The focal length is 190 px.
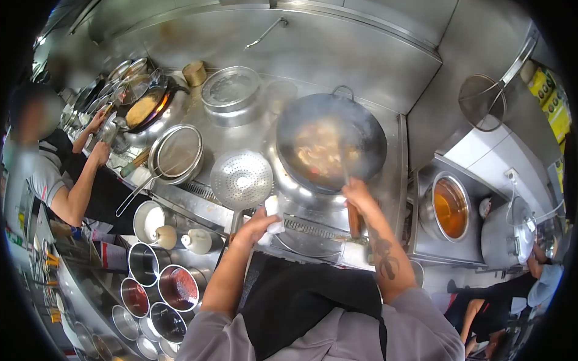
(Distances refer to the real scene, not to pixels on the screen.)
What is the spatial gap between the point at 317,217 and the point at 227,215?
37.4cm

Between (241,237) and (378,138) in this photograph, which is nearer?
(241,237)

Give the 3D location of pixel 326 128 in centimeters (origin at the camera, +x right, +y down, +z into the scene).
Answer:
(15.5, -21.6, 75.5)

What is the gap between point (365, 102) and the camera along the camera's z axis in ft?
3.28

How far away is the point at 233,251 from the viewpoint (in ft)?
1.49

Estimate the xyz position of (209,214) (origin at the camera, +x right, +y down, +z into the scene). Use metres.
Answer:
(-0.329, 0.142, 0.720)

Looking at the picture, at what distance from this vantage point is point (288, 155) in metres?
0.66

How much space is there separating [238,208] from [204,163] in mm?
339

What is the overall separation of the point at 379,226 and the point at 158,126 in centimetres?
115.5

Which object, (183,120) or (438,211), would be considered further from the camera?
(183,120)

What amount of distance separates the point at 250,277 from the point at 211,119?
44.22 inches

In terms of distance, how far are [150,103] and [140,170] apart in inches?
17.78

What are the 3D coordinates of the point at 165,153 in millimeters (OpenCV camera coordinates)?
(-572, -123, 728)

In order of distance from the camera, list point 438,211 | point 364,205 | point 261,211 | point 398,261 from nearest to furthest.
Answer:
point 398,261 < point 364,205 < point 261,211 < point 438,211

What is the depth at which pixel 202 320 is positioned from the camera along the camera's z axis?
0.847 ft

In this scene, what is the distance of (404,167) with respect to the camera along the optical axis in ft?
2.64

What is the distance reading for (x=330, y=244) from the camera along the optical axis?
0.66 m

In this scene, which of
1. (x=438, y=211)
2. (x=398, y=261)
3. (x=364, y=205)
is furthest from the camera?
(x=438, y=211)

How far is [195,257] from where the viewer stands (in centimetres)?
63.8

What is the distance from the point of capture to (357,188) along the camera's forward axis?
0.47 m

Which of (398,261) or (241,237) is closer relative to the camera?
(398,261)

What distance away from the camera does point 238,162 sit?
2.597 ft

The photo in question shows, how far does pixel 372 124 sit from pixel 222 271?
770mm
